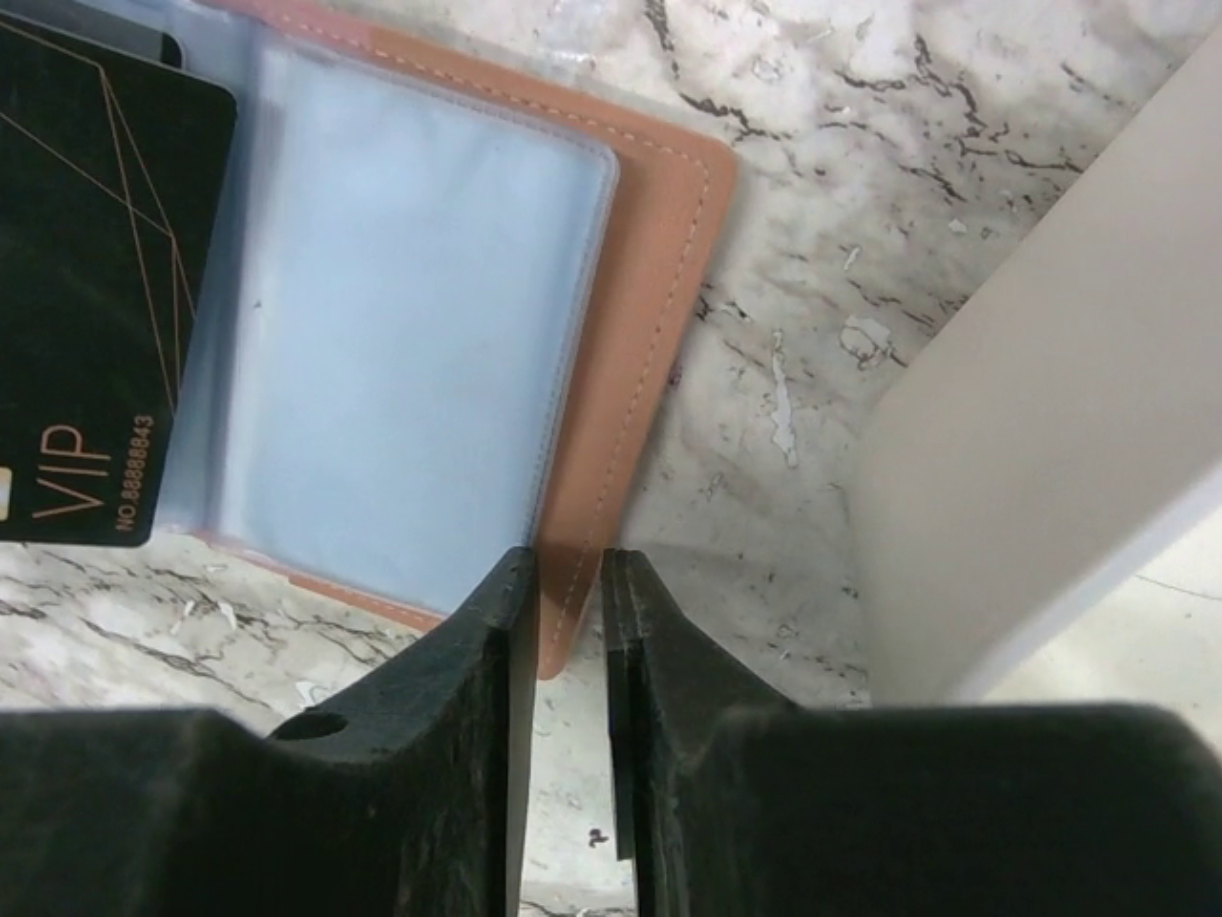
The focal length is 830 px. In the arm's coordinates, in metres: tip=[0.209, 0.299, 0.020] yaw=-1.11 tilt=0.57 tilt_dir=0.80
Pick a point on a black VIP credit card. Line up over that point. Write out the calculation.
Black VIP credit card: at (12, 151)
Going straight down, the gripper lands at: (579, 556)
Error right in the picture ~ -0.074 m
Error up in the picture ~ 0.070 m
Picture right, in the arm's axes = (cos(yaw), sin(yaw)) = (cos(-1.11), sin(-1.11)) = (0.445, -0.896)
Picture up, in the arm's axes = (-sin(yaw), cos(yaw)) = (0.896, 0.445)
Move = error right * picture right + error up * picture up = -0.074 * (0.445, -0.896) + 0.070 * (0.896, 0.445) = (0.030, 0.097) m
New position = tip + move = (0.209, 0.299) + (0.030, 0.097) = (0.239, 0.396) m
Distance to move = sqrt(0.030**2 + 0.097**2) = 0.102 m
Lined up already (within 0.02 m)? 0.102 >= 0.02, so no
